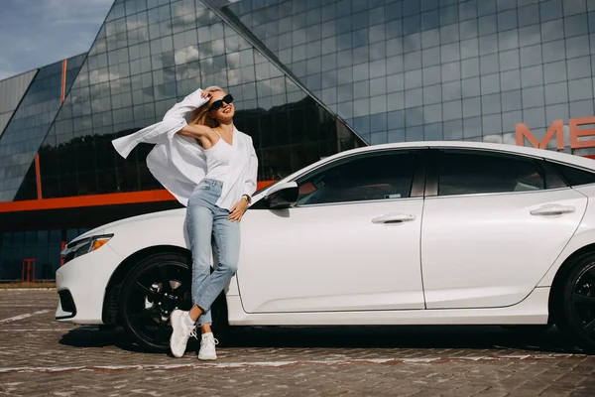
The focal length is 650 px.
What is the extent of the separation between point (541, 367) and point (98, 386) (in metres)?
2.73

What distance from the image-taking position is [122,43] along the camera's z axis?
45.0 m

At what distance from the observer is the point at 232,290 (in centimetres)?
489

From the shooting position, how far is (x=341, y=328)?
6.75 metres

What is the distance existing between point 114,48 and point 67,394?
147 feet

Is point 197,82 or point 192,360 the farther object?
point 197,82

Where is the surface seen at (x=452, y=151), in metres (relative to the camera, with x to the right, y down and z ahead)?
(1.19, -0.36, 5.03)

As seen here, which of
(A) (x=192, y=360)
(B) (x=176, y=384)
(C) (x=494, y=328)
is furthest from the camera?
(C) (x=494, y=328)

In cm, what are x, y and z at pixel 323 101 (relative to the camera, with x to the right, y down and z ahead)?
(161, -594, 4012)

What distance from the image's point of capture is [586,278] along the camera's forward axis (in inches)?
179

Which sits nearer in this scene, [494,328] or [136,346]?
[136,346]

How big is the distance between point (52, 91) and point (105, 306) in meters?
53.1

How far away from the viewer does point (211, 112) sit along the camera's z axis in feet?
17.1

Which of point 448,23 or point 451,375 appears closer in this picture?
point 451,375

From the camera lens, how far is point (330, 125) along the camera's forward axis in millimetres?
38625

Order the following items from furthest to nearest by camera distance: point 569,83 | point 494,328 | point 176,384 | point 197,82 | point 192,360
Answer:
point 197,82, point 569,83, point 494,328, point 192,360, point 176,384

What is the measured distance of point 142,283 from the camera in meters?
5.00

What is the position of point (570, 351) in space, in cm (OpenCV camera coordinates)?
(197, 111, 472)

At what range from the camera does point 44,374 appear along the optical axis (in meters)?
4.16

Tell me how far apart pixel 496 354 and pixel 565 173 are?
4.68 ft

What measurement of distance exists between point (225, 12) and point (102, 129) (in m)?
11.9

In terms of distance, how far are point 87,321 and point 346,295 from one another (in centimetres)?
202

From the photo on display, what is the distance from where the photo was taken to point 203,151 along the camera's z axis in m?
5.29
